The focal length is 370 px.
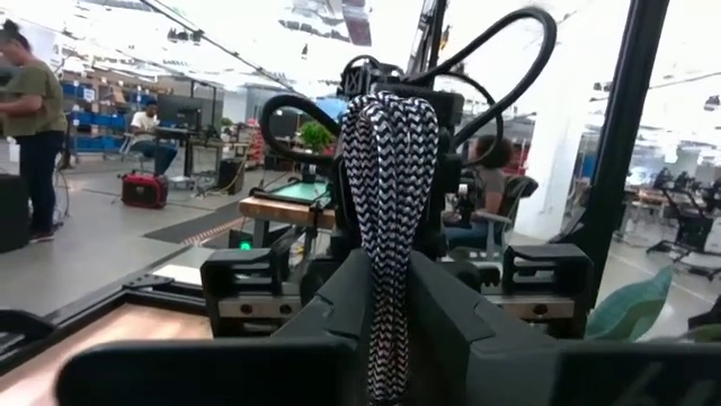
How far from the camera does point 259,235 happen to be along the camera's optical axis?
1643 mm

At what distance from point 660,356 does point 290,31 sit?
5.437 meters

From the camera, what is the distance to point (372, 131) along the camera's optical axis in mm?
100

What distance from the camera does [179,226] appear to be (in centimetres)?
373.4

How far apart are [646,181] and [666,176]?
0.191m

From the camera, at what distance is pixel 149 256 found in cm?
289.2

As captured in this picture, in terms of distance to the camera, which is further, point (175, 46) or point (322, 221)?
point (175, 46)

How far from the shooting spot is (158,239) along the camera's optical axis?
10.746ft

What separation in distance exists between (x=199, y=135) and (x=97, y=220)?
5.644 feet

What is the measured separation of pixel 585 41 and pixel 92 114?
596.5 cm

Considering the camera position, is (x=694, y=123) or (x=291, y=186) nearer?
(x=291, y=186)

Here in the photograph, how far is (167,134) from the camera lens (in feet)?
15.658

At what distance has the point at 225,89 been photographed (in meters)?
4.937

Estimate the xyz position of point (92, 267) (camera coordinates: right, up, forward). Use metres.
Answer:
(-1.928, -0.445, 2.577)

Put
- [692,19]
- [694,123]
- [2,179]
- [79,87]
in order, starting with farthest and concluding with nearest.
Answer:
[79,87] → [694,123] → [692,19] → [2,179]

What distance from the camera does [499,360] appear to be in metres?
0.050

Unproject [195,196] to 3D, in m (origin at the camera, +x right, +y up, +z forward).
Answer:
(-2.242, 0.117, 4.865)
